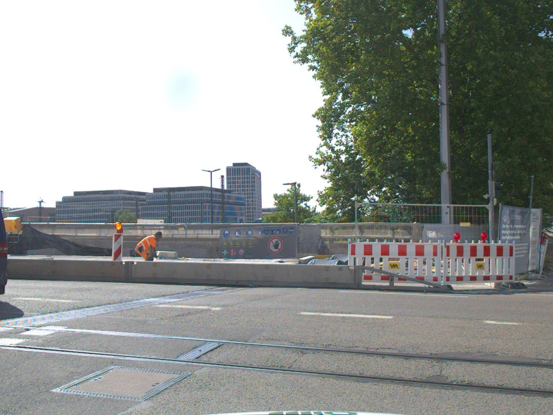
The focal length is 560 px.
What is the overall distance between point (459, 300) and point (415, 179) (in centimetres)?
1507

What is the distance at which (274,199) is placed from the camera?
67046 mm

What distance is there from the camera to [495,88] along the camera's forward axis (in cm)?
2041

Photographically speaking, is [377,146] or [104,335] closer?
[104,335]

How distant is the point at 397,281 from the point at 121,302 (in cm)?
719

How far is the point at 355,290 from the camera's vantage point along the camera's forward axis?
12.4 meters

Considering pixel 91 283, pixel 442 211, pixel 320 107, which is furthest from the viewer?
pixel 320 107

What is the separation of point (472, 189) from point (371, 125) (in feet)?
17.7

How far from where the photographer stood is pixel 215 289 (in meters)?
12.8

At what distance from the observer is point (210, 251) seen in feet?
79.6

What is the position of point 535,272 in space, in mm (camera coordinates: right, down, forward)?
(7682, 1843, 16468)

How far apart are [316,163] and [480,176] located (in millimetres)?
9005

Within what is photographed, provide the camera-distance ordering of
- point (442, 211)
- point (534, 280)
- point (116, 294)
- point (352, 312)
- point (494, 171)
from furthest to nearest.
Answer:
point (442, 211)
point (494, 171)
point (534, 280)
point (116, 294)
point (352, 312)

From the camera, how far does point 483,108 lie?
68.8 ft

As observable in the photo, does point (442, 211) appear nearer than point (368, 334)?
No

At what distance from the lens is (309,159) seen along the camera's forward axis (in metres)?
28.5

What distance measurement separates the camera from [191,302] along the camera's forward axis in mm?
10452

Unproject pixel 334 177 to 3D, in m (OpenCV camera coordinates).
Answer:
(2.70, -1.32, 26.09)

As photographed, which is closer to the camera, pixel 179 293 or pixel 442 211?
pixel 179 293

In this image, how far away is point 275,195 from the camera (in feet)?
219

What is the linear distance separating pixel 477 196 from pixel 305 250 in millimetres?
7187

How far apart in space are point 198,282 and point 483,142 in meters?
12.7

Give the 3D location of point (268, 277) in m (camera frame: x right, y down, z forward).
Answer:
(-0.20, 1.62, 13.62)
